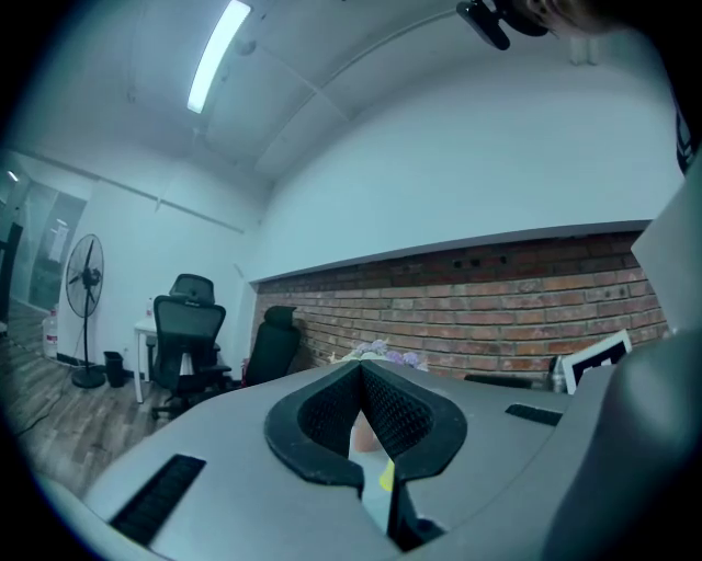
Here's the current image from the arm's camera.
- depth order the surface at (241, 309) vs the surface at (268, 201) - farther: The surface at (268, 201).
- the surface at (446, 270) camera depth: 69 centimetres.
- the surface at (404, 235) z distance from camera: 71 centimetres.
